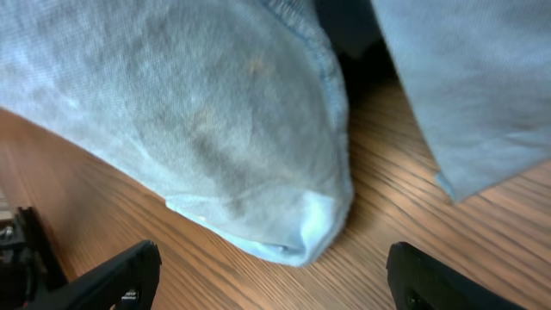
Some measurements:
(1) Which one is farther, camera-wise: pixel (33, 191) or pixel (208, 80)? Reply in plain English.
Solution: When pixel (33, 191) and pixel (208, 80) are compared by camera distance, the farther is pixel (33, 191).
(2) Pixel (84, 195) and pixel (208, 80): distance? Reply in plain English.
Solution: Pixel (208, 80) lies at a distance from pixel (84, 195) of about 40.9 centimeters.
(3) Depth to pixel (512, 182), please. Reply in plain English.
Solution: The distance from the camera to pixel (512, 182) is 16.6 centimeters.
